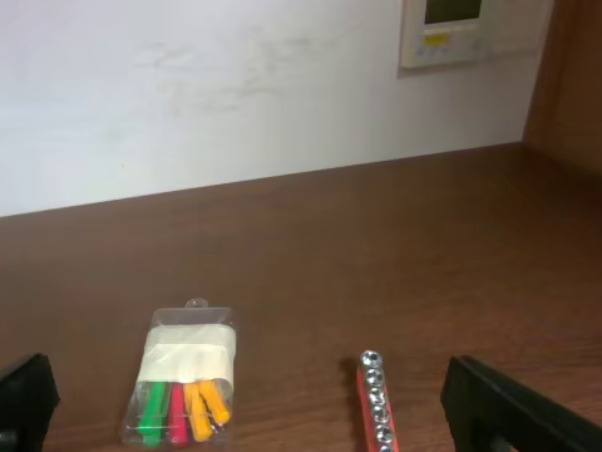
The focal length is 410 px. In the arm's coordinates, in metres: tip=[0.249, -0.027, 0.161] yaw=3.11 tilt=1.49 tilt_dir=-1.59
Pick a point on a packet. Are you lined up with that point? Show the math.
Packet: pixel (182, 376)
Going straight down, the gripper lands: below the image
Gap right in the image: about -0.057 m
Gap up in the image: about 0.125 m
Image right, in the arm's axes = (cos(yaw), sin(yaw)) = (cos(3.11), sin(3.11)) = (-1.000, 0.032)
Image up, in the arm's axes = (-sin(yaw), cos(yaw)) = (-0.032, -1.000)
Move = gap right * image right + gap up * image up = -0.057 * (-1.000, 0.032) + 0.125 * (-0.032, -1.000) = (0.053, -0.127) m
Goal = tip + move = (0.249, -0.027) + (0.053, -0.127) = (0.302, -0.154) m
Length of the move = sqrt(0.053^2 + (-0.127)^2) = 0.138 m
Lined up (within 0.02 m)? 0.138 >= 0.02, so no
